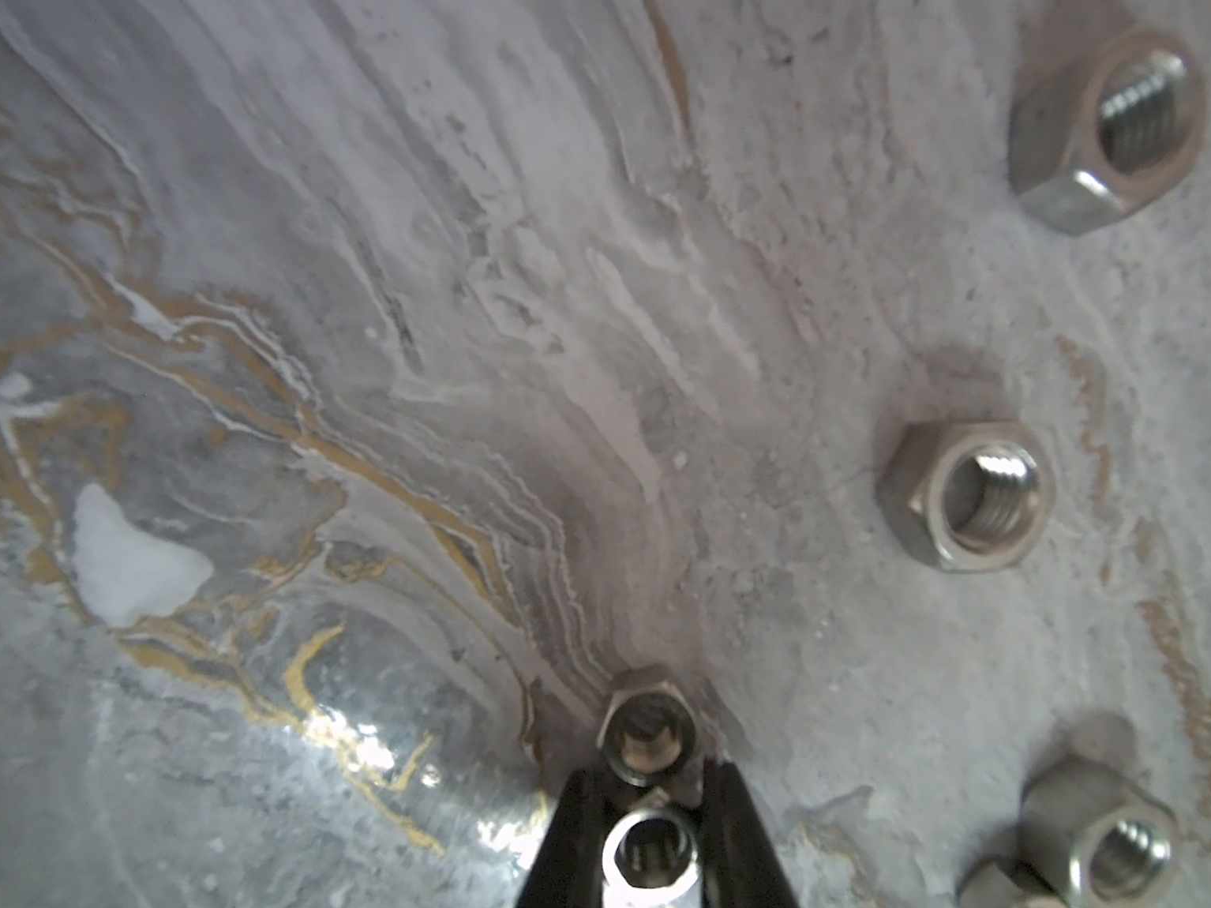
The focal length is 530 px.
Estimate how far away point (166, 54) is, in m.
0.076
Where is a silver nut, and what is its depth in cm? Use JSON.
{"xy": [1099, 834], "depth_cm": 9.9}
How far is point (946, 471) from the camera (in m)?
0.085
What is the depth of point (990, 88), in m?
0.090
